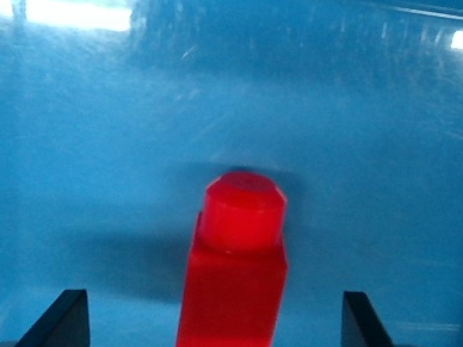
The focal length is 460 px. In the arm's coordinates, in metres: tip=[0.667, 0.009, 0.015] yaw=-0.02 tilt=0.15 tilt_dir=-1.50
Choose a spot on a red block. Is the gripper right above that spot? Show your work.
Red block: pixel (234, 268)
Going straight down, the gripper lands at: (214, 321)
Gap right in the picture ≈ 0.007 m
Gap up in the picture ≈ 0.027 m
Picture right, in the arm's axes = (cos(yaw), sin(yaw)) = (cos(-0.02), sin(-0.02)) = (1.000, -0.020)
Picture up, in the arm's axes = (-sin(yaw), cos(yaw)) = (0.020, 1.000)
Move = gap right × picture right + gap up × picture up = 0.007 × (1.000, -0.020) + 0.027 × (0.020, 1.000) = (0.008, 0.027) m
Target = tip + move = (0.667, 0.009) + (0.008, 0.027) = (0.675, 0.036) m
Distance to move = √(0.008² + 0.027²) = 0.028 m
Lined up (within 0.02 m)? 0.028 ≥ 0.02, so no
